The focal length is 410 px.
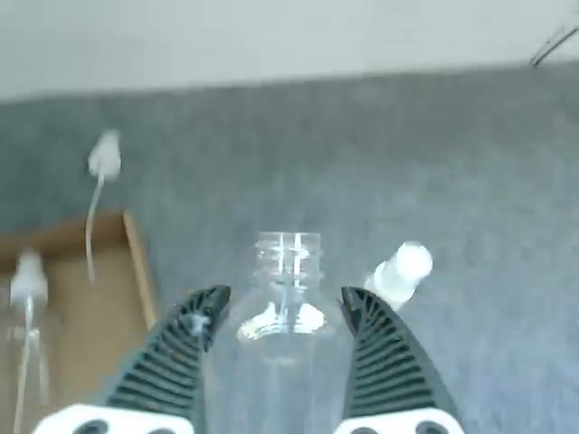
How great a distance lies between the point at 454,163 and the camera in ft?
1.276

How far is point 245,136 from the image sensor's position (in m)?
0.383

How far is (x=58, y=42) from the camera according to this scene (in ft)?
1.094

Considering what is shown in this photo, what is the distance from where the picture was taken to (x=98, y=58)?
0.355m

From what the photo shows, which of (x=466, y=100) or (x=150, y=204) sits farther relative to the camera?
(x=466, y=100)

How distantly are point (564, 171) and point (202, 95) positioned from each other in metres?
0.358

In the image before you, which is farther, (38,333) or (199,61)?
(199,61)

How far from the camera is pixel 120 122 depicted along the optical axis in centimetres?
37.8

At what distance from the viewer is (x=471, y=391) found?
308mm

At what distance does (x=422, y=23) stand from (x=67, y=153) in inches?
13.45

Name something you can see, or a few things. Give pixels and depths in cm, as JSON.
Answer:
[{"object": "pale wall", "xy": [271, 35], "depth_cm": 36.4}]

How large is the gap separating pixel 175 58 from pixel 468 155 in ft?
0.942

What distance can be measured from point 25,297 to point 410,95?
0.379 metres

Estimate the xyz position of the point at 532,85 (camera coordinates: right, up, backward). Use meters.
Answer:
(0.248, 0.141, -0.437)

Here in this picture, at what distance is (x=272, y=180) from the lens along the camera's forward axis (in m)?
0.366

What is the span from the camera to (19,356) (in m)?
0.293

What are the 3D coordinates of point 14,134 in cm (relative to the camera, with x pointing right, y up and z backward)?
(-25.6, 7.4, -36.5)

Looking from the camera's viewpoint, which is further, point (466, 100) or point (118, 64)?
point (466, 100)
